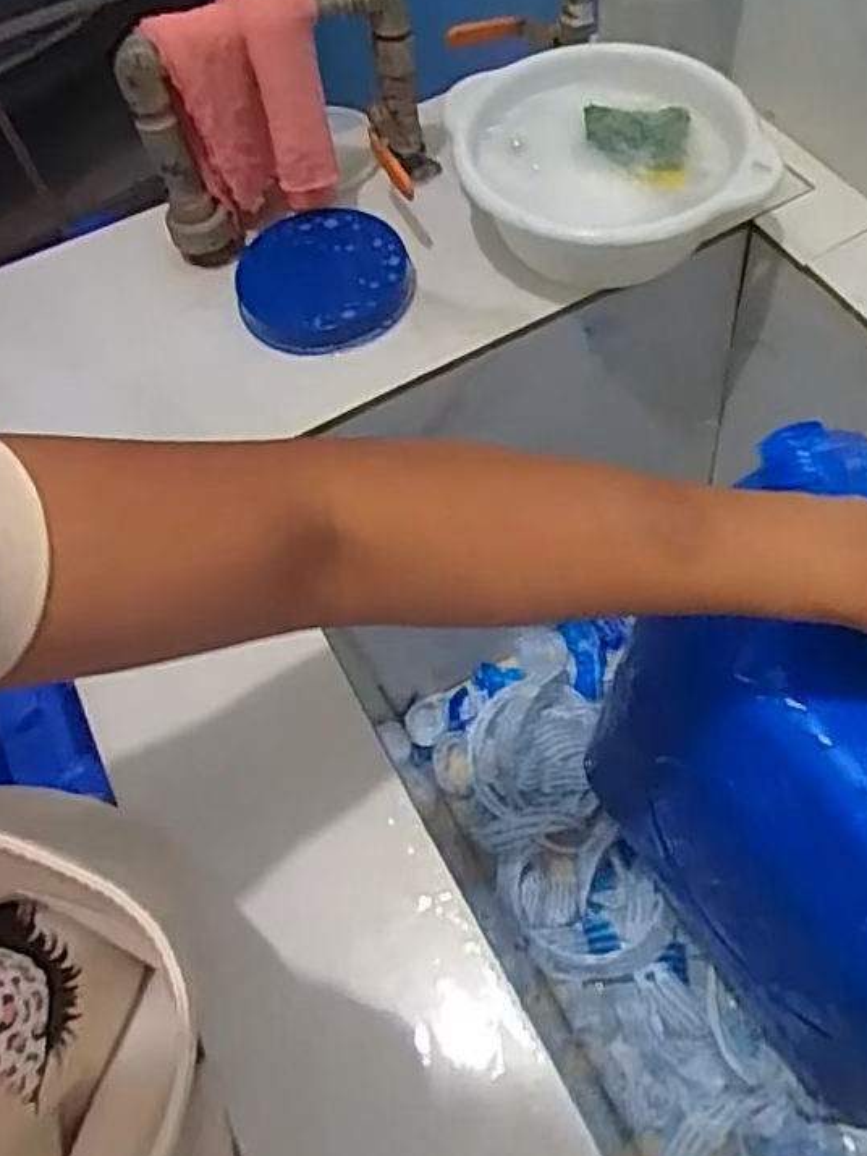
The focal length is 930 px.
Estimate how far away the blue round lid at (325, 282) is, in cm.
66.2
